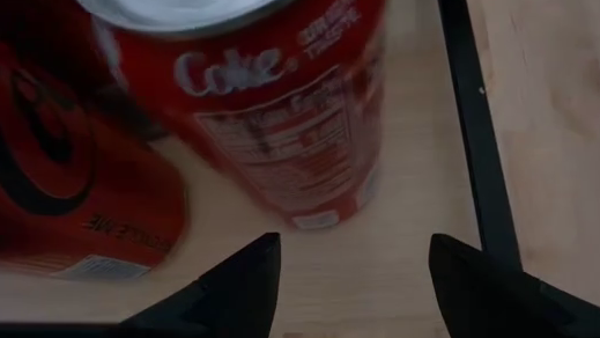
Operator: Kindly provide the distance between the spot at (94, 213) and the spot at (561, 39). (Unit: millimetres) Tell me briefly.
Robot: Around 405 millimeters.
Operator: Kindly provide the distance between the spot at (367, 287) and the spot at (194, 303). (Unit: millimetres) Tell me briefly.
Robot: Around 109 millimeters.
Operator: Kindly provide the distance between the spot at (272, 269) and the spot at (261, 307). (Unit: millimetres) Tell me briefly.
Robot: Around 11 millimeters.
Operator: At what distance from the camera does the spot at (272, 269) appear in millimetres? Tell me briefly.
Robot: Maybe 92 millimeters.
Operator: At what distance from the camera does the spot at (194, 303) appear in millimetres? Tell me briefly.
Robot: About 64 millimeters.
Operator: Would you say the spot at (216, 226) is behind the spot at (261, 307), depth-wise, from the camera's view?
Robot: Yes.
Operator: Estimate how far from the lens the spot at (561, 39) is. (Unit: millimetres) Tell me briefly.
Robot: Roughly 341 millimeters from the viewpoint.
